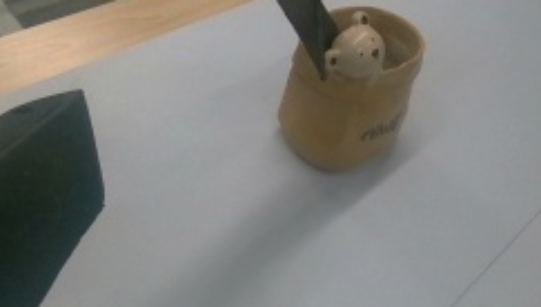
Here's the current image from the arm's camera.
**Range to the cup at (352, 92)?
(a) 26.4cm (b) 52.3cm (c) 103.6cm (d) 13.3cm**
(a) 26.4cm

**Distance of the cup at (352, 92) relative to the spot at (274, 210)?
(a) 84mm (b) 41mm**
(a) 84mm

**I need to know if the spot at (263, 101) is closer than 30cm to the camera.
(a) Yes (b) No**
(b) No

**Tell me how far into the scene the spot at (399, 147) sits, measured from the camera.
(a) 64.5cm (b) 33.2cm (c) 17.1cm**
(b) 33.2cm

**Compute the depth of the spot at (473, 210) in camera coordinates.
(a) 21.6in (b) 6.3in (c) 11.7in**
(c) 11.7in

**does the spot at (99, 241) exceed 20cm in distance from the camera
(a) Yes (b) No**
(a) Yes

